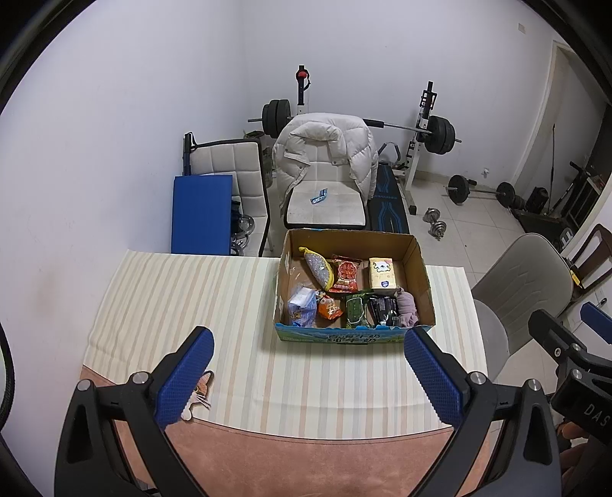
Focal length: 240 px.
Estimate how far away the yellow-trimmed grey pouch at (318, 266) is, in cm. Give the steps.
Physical size ≈ 10.9 cm
Opposite edges: (308, 250), (331, 286)
Apparent size = √((331 − 308)² + (286 − 250)²) = 43 px
Distance from the camera = focal length × physical size ÷ apparent size = 240 × 10.9 ÷ 43 = 60.8 cm
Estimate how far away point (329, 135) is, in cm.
113.3
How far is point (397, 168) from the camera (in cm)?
194.6
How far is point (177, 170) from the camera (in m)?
0.92
